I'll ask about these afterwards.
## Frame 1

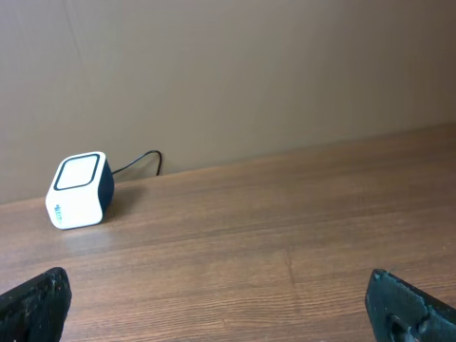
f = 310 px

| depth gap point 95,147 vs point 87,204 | 12.9 cm |
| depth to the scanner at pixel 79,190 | 48.9 cm |
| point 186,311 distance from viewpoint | 31.8 cm |
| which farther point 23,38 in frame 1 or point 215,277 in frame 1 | point 23,38 in frame 1 |
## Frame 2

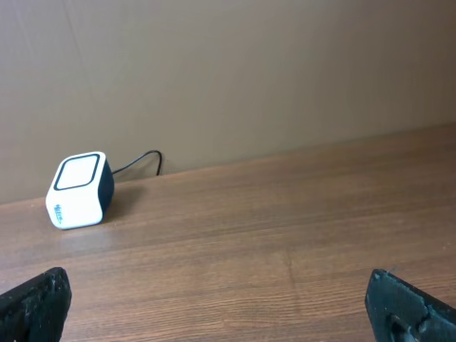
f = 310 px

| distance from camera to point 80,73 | 55.2 cm |
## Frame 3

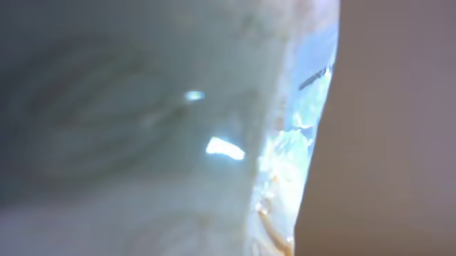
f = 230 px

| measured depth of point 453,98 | 24.0 cm |
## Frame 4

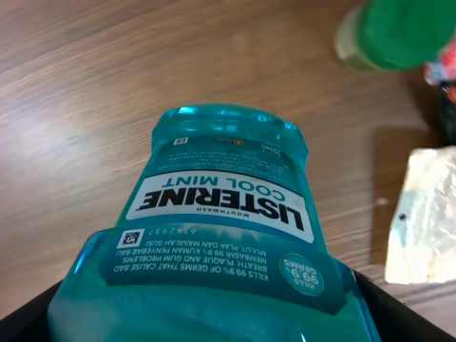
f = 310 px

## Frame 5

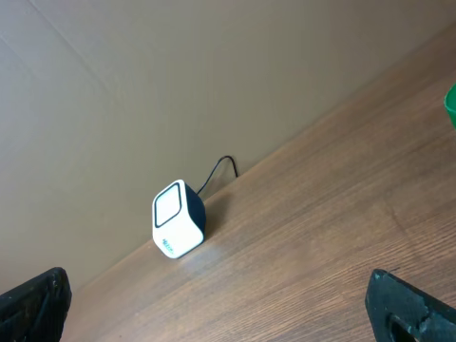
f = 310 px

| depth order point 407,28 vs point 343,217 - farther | point 407,28 |
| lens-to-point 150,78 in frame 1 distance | 56.4 cm |
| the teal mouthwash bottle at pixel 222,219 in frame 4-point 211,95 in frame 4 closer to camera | the teal mouthwash bottle at pixel 222,219 in frame 4 |
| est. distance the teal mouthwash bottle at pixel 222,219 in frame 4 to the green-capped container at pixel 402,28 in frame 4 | 22.9 cm |
